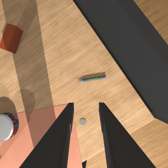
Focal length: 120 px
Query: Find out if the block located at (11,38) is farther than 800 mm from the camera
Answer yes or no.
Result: no
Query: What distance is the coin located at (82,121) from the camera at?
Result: 38.7 cm
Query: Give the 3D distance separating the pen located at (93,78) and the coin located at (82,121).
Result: 13.8 cm
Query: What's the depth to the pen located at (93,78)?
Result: 38.4 cm
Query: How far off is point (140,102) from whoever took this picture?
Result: 37.3 cm
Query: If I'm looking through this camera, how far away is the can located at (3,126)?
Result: 38.0 cm
